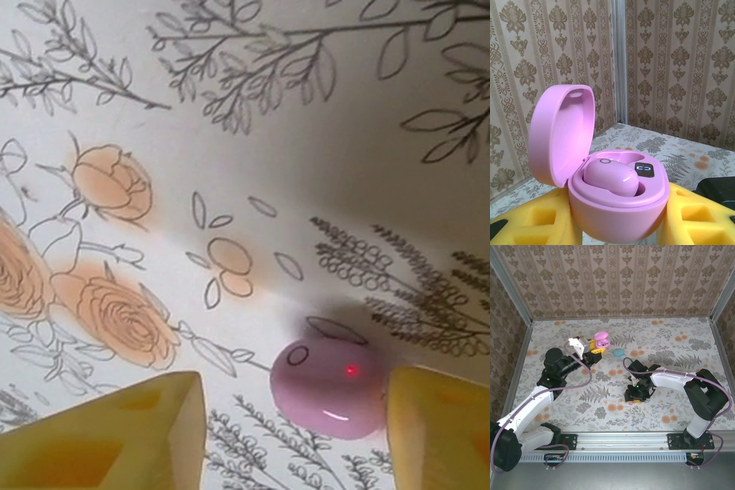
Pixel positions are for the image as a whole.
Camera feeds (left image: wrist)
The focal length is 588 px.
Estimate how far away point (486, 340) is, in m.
0.091
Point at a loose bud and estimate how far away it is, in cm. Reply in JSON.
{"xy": [327, 388], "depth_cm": 9.6}
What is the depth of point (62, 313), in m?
0.142
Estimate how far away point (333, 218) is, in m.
0.091
